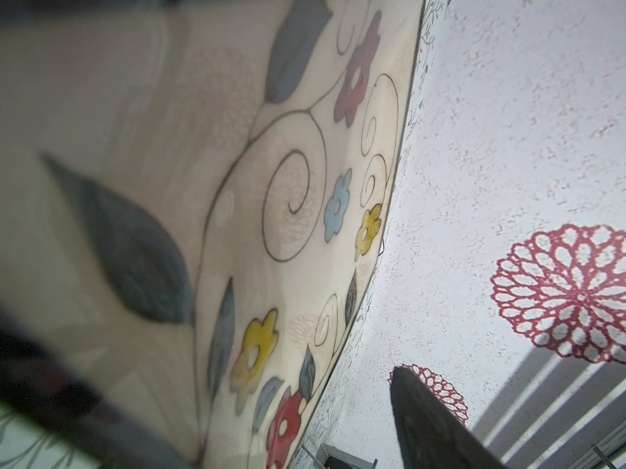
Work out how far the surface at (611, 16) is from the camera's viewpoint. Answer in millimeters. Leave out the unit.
288

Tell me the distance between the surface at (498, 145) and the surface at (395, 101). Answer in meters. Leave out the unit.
0.278

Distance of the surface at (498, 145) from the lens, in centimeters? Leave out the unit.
37.7

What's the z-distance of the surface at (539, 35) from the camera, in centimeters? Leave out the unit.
31.9

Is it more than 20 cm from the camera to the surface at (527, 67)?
Yes.

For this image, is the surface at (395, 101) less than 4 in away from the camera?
No.

